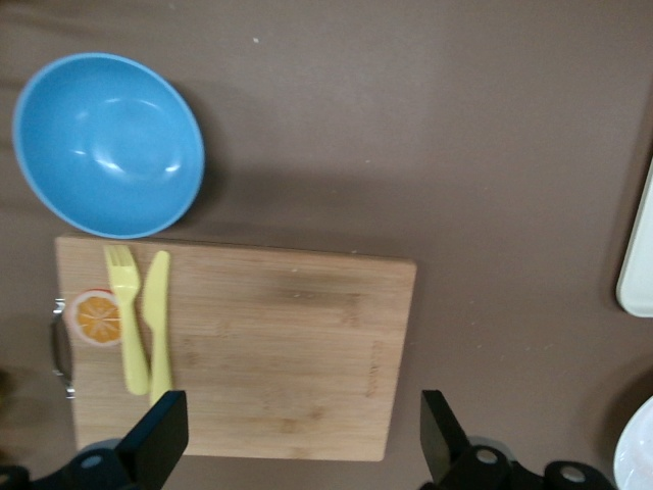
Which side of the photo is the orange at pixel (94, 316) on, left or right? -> left
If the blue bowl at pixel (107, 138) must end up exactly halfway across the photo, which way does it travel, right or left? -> right
